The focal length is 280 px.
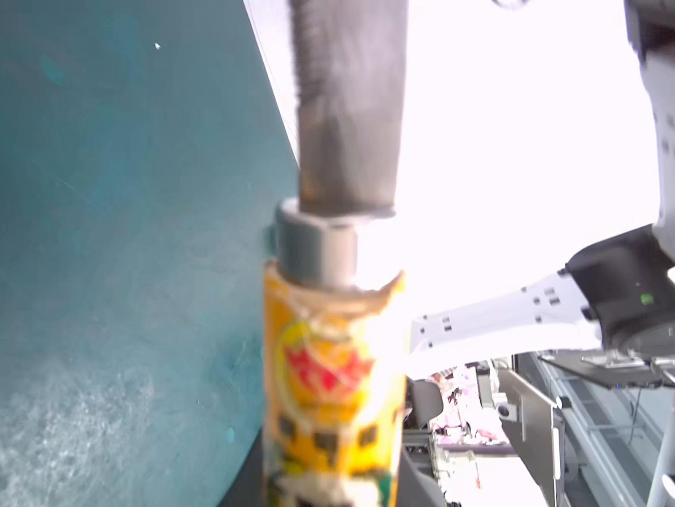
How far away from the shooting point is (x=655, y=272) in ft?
0.86

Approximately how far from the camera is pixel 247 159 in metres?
0.36

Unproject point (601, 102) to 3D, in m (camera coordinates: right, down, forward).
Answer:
(0.439, -0.235, 0.485)

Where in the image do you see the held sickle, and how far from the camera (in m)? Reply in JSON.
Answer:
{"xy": [331, 395], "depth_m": 0.046}

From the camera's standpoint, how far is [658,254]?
26.2 centimetres

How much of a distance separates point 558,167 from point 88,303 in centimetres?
69.3

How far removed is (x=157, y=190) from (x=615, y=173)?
724mm

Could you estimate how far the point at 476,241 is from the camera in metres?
0.62

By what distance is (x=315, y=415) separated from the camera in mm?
47

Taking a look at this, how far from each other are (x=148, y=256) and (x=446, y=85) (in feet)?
1.71

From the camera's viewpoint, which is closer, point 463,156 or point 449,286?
point 463,156

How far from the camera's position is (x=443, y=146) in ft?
1.77

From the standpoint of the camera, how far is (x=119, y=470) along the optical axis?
0.16m

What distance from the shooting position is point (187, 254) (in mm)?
237

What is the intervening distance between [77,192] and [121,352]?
0.09 metres

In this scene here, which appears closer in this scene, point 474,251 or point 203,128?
point 203,128

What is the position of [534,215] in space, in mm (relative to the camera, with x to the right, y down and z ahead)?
(393, -72, 583)

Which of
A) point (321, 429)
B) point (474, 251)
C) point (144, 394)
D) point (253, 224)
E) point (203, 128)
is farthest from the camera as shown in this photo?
point (474, 251)
